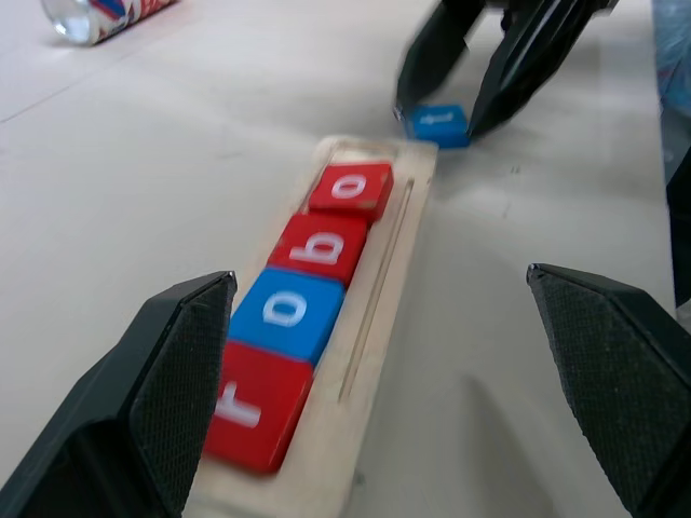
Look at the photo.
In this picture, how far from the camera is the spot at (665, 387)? 6.0 centimeters
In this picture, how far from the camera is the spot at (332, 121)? 24.2 centimeters
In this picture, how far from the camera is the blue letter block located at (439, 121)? 21.0 centimeters
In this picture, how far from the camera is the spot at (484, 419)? 11.8 centimeters
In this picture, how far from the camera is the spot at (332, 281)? 14.8 centimeters
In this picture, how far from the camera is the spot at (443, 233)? 17.1 centimeters
